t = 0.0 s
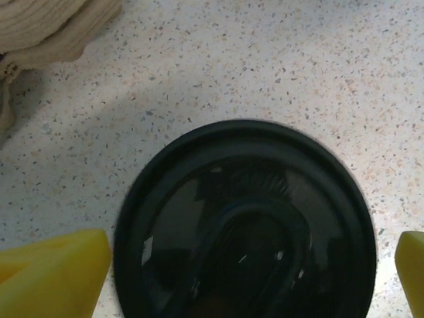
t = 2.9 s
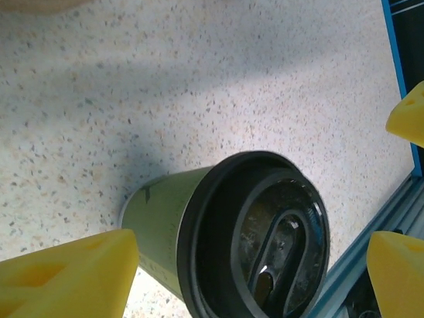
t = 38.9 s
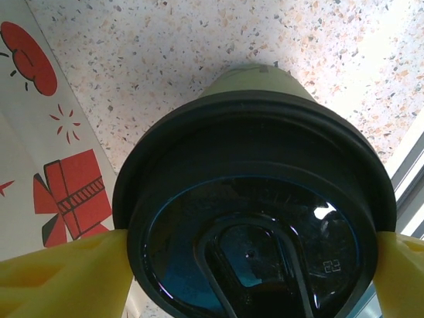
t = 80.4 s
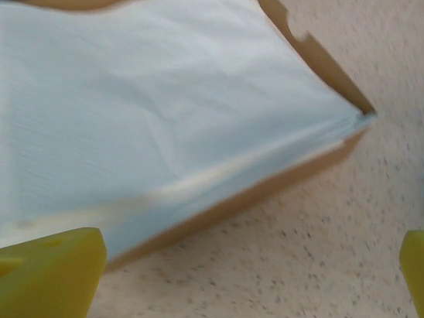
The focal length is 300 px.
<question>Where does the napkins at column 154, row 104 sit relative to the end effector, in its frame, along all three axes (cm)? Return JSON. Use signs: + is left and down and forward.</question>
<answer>{"left_cm": 6.2, "down_cm": -0.3, "forward_cm": 11.1}</answer>
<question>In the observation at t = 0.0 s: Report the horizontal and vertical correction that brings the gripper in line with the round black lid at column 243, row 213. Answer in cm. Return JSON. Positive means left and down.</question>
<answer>{"left_cm": 0.2, "down_cm": -1.0}</answer>
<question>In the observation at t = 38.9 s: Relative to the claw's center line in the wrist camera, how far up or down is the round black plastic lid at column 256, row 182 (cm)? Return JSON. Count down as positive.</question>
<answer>{"down_cm": -2.9}</answer>
